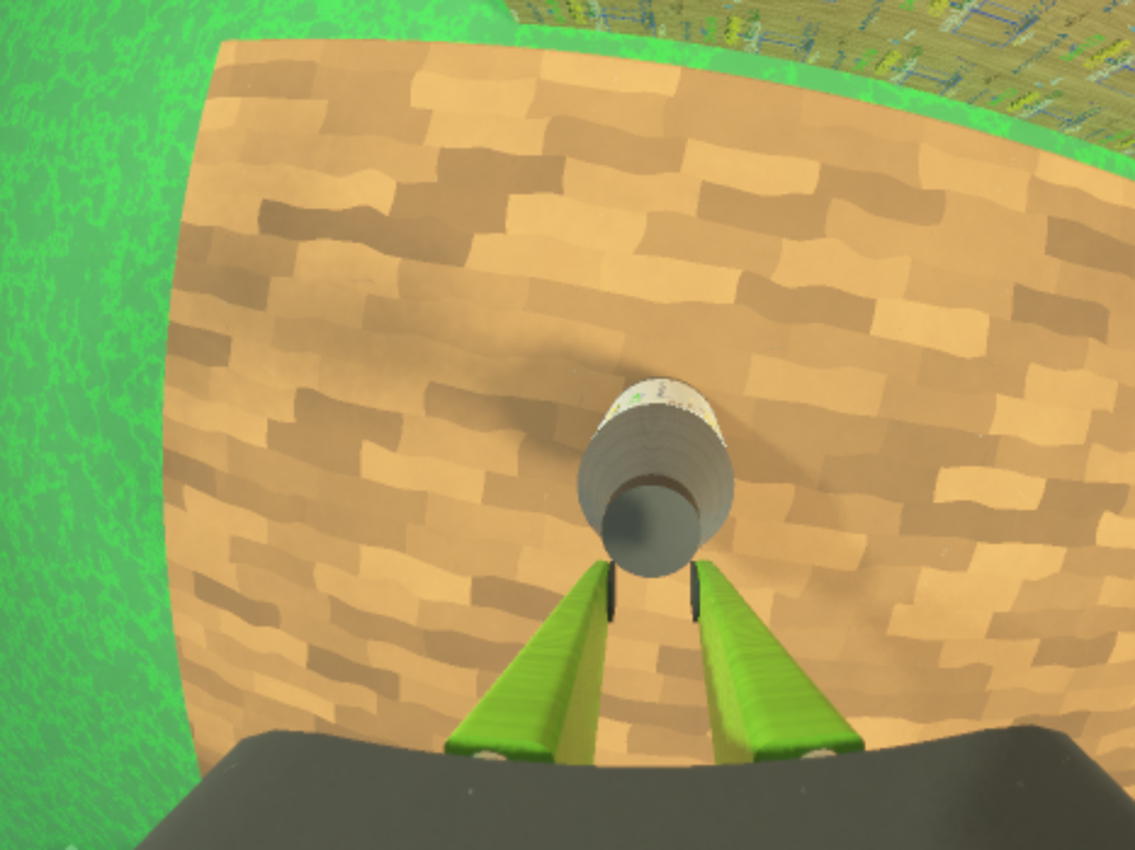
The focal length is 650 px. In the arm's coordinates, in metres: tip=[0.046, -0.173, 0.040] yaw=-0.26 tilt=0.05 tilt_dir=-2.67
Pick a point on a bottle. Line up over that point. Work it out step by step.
Bottle: pixel (654, 503)
Going straight down, the gripper lands at: (656, 540)
Gap right in the image ≈ 0.000 m
Gap up in the image ≈ 0.011 m
Image right, in the arm's axes = (cos(yaw), sin(yaw)) = (cos(-0.26), sin(-0.26)) = (0.966, -0.257)
Image up, in the arm's axes = (-sin(yaw), cos(yaw)) = (0.257, 0.966)
Move = gap right × image right + gap up × image up = 0.000 × (0.966, -0.257) + 0.011 × (0.257, 0.966) = (0.003, 0.011) m
New position = tip + move = (0.046, -0.173) + (0.003, 0.011) = (0.049, -0.162) m
Distance to move = √(0.003² + 0.011²) = 0.011 m
Lined up before the move (within 0.02 m)? 0.011 < 0.02, so yes
